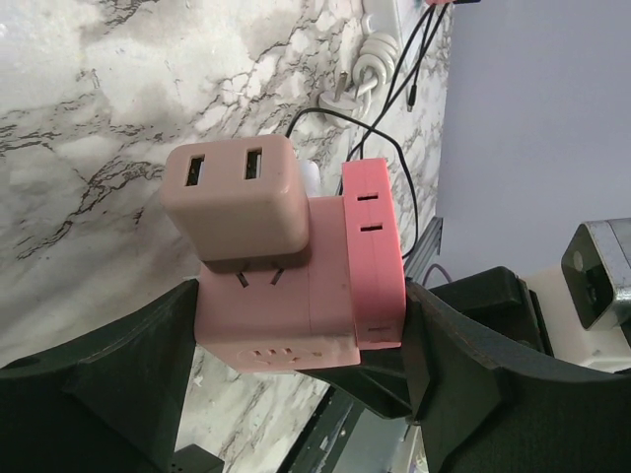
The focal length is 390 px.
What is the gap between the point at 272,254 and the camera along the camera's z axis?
13.4cm

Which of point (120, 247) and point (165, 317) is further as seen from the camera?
point (120, 247)

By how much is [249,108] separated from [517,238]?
2.269 ft

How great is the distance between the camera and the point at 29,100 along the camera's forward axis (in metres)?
0.125

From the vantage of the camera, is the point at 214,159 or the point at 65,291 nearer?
the point at 214,159

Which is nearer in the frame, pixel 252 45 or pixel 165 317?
pixel 165 317

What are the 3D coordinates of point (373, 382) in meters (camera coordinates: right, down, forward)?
(0.031, 0.081, 0.220)

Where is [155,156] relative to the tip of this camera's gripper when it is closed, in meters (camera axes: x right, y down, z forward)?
(-0.066, -0.057, 0.023)

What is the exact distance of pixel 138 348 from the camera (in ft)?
0.303

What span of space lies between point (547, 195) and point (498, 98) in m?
0.198

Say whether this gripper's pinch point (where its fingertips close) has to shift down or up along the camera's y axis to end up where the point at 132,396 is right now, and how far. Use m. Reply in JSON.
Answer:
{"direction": "down", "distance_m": 0.017}

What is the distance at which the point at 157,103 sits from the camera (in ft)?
0.548

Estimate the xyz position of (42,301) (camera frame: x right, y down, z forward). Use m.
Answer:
(-0.102, 0.022, 0.141)

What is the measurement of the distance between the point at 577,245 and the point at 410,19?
0.249m

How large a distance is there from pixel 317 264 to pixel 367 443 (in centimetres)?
61.5

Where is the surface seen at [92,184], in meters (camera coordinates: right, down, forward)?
(-0.088, -0.022, 0.149)

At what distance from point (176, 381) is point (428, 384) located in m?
0.075

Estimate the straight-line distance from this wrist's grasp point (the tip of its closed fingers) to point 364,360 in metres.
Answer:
0.078

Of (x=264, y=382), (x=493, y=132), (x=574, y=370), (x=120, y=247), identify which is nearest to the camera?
(x=574, y=370)

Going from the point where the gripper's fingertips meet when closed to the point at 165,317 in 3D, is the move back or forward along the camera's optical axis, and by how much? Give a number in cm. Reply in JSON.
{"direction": "back", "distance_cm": 4.1}

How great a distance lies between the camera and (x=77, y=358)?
0.252ft

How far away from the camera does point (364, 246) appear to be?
0.128 m

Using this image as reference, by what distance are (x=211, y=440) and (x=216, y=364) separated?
56 millimetres

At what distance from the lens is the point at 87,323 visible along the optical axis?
0.158 m

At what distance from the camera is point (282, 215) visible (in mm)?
117

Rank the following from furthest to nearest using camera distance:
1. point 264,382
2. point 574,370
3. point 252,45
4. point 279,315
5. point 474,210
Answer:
point 474,210, point 264,382, point 252,45, point 279,315, point 574,370

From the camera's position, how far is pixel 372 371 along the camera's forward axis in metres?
0.211
